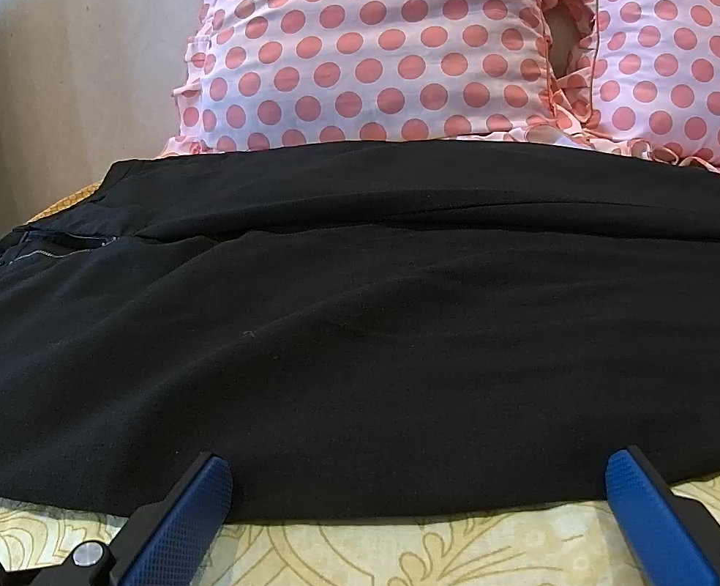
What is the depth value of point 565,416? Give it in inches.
4.6
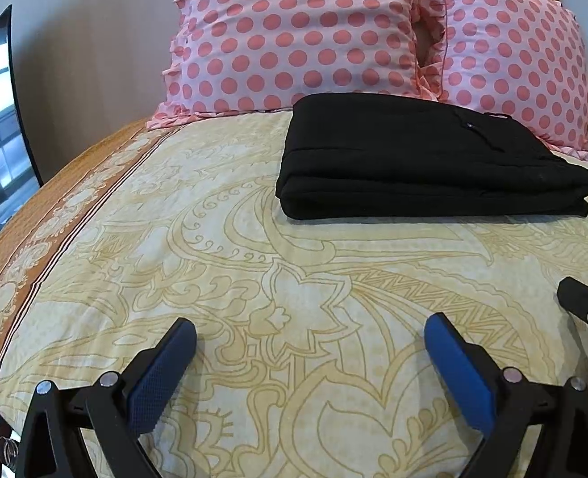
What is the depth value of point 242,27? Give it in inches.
13.4
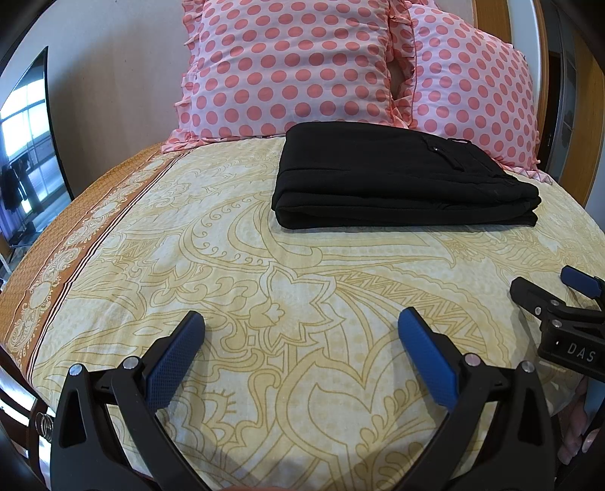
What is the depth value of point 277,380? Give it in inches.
3.7
